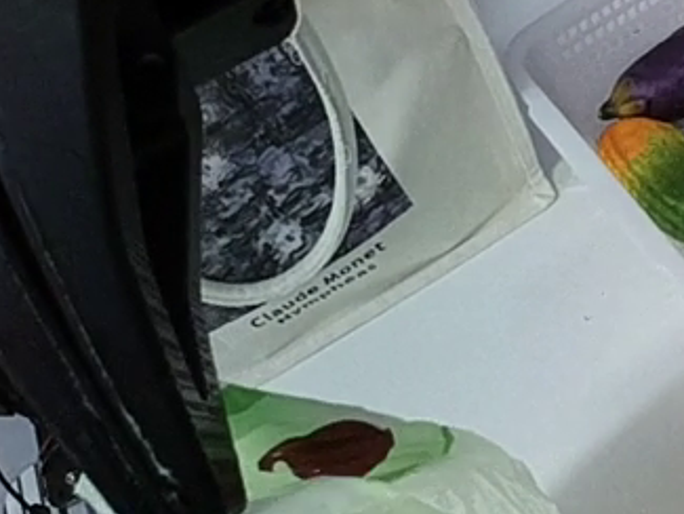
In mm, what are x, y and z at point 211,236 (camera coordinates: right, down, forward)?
(-81, -12, 445)

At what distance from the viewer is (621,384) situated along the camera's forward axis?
44.7 cm

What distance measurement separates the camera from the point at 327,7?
1.145ft

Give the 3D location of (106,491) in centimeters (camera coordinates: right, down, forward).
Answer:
(-2.6, 2.6, 7.5)

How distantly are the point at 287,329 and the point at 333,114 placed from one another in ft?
0.67

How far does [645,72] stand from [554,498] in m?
0.30

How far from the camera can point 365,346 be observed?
536 millimetres

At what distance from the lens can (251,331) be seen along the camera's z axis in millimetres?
507

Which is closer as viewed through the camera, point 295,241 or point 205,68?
point 205,68

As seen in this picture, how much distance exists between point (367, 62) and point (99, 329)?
0.35 meters

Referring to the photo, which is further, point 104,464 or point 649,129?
point 649,129

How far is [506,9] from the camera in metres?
0.63

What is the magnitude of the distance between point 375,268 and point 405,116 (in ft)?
0.40

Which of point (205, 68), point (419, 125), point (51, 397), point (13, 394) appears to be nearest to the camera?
point (51, 397)

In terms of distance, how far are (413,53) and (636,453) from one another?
0.28m

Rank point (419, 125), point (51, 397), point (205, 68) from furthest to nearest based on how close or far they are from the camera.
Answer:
point (419, 125) → point (205, 68) → point (51, 397)

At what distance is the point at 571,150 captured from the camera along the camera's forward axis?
1.388 feet

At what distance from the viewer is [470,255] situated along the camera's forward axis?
0.53 meters

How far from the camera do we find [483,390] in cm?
48.5

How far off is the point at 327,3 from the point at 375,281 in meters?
0.23

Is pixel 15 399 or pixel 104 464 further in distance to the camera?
pixel 15 399

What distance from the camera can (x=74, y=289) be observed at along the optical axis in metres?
0.07

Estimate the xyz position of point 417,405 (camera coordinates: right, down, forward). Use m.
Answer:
(0.053, 0.104, 0.499)
